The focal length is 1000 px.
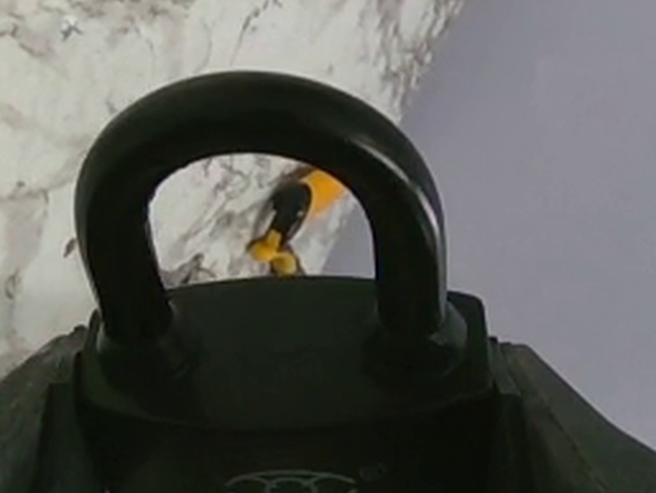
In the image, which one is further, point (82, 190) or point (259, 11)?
point (259, 11)

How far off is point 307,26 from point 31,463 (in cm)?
41.4

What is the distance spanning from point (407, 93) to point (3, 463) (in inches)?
28.01

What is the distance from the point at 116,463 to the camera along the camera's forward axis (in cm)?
12.9

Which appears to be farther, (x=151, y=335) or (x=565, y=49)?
(x=565, y=49)

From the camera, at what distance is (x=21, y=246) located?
34.7cm

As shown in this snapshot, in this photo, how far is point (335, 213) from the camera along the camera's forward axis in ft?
2.53

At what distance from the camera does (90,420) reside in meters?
0.12

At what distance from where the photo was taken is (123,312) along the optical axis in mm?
123

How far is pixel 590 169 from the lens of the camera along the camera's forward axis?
2.650 ft

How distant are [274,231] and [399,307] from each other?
46.7 centimetres

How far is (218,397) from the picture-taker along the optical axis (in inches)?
4.86

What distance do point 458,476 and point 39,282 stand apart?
0.897ft

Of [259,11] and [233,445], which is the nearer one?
[233,445]

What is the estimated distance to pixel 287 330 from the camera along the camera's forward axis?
0.13 m

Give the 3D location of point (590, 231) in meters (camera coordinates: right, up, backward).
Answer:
(0.213, 0.013, -0.807)

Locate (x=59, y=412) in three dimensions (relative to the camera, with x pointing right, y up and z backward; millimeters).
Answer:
(-31, -19, -115)

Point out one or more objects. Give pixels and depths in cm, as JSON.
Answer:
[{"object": "black padlock", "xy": [276, 412], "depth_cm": 12.2}]
